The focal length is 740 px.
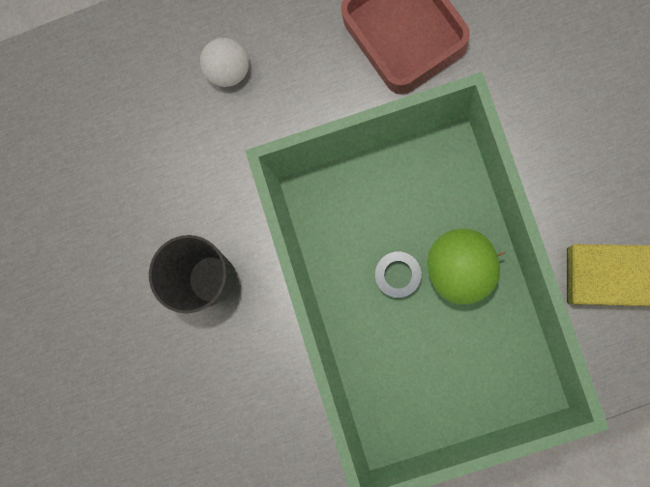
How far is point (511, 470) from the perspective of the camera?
168.1 cm

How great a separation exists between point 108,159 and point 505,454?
0.577 metres

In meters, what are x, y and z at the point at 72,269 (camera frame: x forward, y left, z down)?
(0.909, 0.305, 0.031)

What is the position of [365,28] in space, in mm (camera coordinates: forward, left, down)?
(894, -49, -262)

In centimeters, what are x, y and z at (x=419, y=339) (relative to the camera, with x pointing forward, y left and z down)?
(84.7, -10.9, 11.1)

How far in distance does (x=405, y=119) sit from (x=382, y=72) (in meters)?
0.087

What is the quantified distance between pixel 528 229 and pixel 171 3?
1.730 ft

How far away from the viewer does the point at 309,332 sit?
746 millimetres

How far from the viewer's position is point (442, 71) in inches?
34.66

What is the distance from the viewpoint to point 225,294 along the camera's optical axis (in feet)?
2.716

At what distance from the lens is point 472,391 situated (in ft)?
2.736

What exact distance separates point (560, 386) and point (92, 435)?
548 mm

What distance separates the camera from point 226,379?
0.872 meters

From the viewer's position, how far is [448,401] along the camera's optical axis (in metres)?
0.836

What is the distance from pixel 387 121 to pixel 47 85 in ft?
1.455

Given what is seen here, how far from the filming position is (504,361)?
83.3 cm

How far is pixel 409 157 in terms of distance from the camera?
871 mm

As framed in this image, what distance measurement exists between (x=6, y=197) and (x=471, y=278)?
1.891 ft
